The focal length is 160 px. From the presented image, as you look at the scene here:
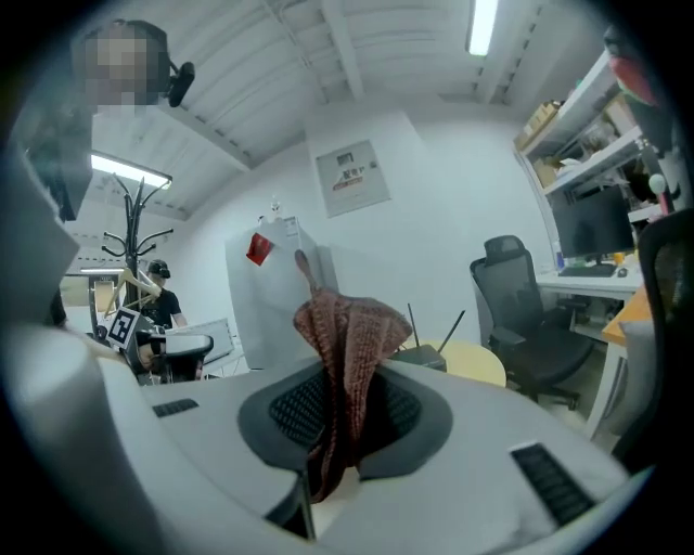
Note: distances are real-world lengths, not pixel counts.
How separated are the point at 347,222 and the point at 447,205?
0.693m

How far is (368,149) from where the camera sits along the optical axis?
1075 mm

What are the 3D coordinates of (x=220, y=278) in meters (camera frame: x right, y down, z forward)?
(-1.533, 0.036, 1.684)

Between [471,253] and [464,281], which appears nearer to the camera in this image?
[464,281]

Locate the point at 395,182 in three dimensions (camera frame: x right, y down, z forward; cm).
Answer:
(32.7, -64.5, 103.3)

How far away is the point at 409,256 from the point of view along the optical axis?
1.016 metres

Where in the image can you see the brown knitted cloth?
(347, 336)

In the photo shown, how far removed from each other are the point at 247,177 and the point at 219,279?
4.224 ft

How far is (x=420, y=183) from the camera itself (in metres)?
0.993

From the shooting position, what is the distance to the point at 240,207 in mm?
1640

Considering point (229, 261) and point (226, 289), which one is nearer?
point (229, 261)

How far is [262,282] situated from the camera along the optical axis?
0.857 m

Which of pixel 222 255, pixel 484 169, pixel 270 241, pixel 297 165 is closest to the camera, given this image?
pixel 270 241

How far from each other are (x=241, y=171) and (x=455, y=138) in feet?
8.015

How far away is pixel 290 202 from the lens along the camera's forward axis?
1.466m

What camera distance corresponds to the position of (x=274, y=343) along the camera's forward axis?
843 mm

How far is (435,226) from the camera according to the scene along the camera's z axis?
97.4 cm

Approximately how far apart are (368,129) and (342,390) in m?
1.609
